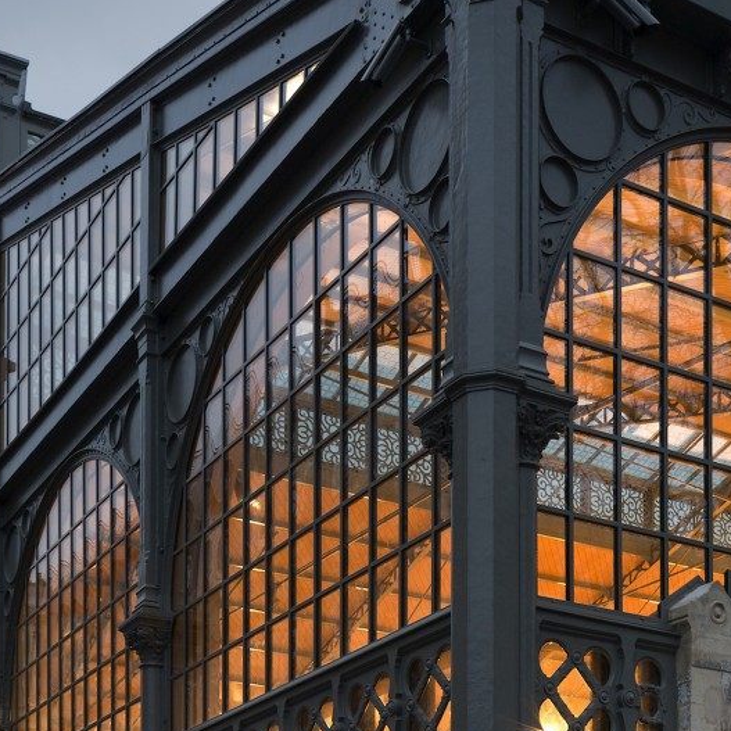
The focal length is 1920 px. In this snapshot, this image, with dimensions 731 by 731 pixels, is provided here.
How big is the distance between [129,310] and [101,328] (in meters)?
1.54

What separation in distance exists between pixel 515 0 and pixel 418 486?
17.0 feet

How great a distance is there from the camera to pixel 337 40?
920 inches

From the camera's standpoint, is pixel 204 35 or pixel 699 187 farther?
pixel 204 35

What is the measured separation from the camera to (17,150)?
4007 cm

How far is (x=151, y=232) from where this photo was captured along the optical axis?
29.5 metres

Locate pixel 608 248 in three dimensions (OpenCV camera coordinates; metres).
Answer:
(2.64, -1.26, 21.06)

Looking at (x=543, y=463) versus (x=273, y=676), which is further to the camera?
(x=273, y=676)

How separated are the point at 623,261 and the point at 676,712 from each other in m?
4.93

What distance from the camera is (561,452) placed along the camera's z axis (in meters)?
20.0

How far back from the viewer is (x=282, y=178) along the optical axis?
24.9m

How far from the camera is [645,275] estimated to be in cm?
2135

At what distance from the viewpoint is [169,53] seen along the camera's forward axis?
96.6 ft

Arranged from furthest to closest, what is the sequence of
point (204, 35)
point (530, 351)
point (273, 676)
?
point (204, 35)
point (273, 676)
point (530, 351)

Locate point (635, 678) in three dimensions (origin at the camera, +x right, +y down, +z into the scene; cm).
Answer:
(279, 323, 1968)

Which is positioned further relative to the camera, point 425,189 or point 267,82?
point 267,82

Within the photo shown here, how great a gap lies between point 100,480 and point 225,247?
6.69 m

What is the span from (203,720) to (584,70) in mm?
10577

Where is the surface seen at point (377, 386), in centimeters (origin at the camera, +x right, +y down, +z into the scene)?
(14, 24, 2203)

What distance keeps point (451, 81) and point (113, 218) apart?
12.9 meters

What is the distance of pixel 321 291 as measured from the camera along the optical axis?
23.9 metres

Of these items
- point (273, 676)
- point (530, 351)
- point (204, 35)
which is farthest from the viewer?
point (204, 35)

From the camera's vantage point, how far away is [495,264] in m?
19.5
